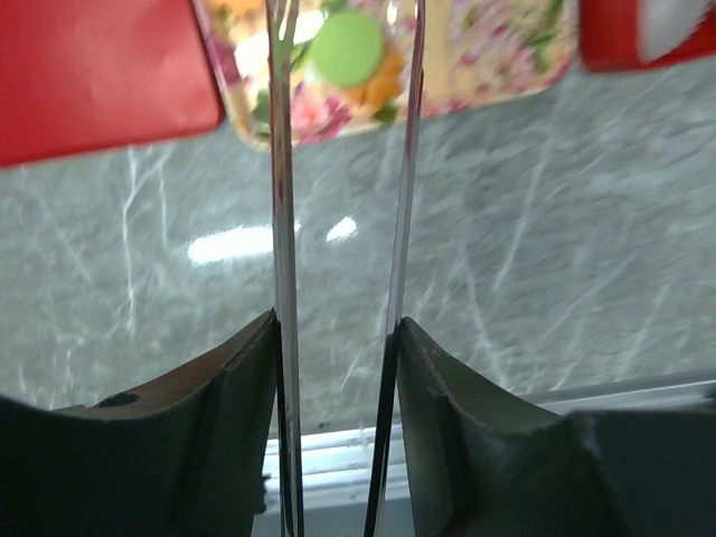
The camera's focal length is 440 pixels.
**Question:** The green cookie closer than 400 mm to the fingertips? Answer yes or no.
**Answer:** yes

